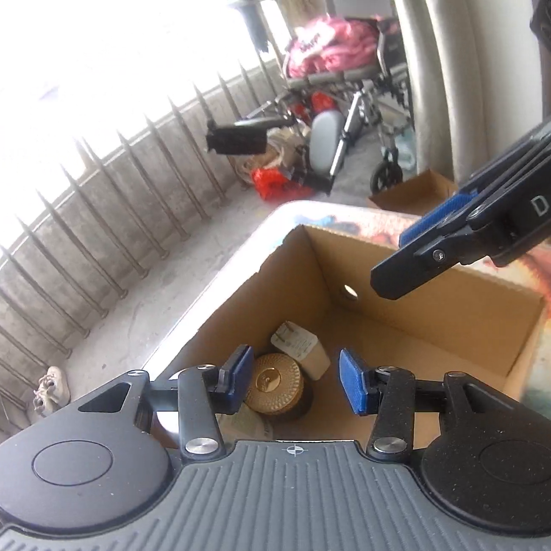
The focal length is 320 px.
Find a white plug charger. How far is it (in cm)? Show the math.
Pixel: (302, 346)
Opposite edges: (293, 359), (315, 334)
Size in pixels = sqrt((315 - 293)^2 + (359 - 334)^2) = 33 px
Physical size ≈ 2.6 cm
Distance from the camera = focal length * physical size / size in pixels = 320 * 2.6 / 33 = 25.2 cm
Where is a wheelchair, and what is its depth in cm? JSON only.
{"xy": [350, 114], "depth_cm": 86.9}
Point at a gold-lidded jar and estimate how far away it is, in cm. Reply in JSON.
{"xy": [272, 381], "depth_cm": 24.6}
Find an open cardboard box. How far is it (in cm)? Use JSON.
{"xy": [430, 316], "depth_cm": 23.0}
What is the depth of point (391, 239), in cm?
38.2
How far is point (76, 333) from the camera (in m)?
1.26
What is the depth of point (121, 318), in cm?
125.6
